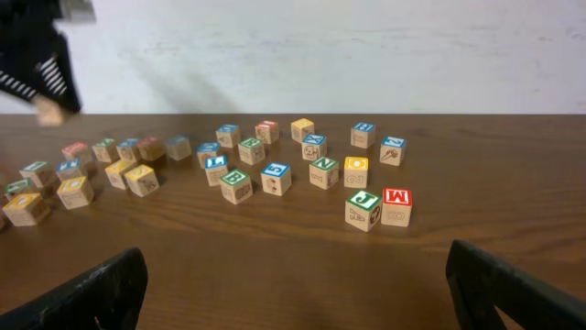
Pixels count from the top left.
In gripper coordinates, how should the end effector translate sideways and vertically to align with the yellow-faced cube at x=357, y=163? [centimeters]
Move 8.7cm to the right and 9.1cm down.

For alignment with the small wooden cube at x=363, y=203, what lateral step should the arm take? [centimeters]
7.8cm to the right, more or less.

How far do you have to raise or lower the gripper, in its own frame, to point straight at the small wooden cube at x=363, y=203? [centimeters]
Shift 10.2cm down.

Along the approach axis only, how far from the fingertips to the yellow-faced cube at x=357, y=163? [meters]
Around 0.285m to go.

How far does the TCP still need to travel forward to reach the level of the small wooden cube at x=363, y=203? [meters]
I'd say 0.206m.

